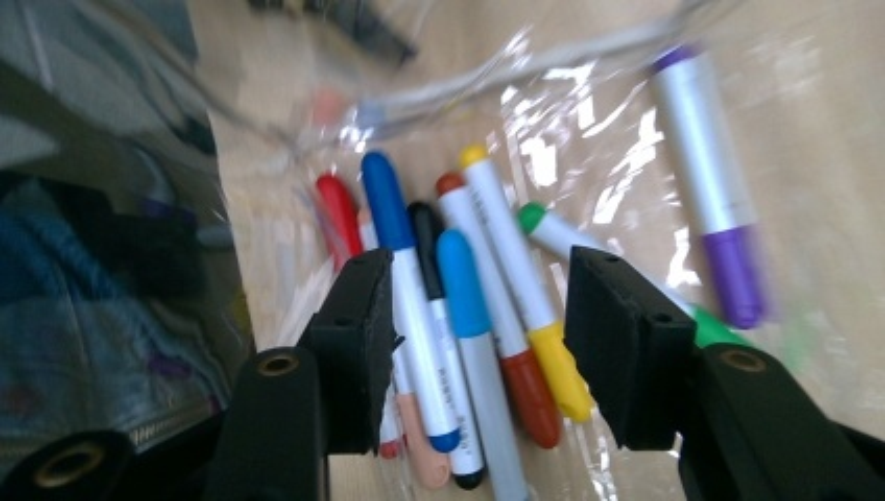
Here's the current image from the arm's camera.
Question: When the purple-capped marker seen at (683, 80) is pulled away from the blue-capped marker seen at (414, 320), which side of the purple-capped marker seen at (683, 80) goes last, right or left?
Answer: left

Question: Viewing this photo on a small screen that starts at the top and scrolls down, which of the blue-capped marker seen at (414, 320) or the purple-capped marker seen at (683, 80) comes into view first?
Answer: the purple-capped marker

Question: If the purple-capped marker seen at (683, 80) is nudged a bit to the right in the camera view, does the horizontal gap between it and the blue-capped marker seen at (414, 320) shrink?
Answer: no

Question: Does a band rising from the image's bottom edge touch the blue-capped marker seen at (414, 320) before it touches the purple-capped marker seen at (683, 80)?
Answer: yes

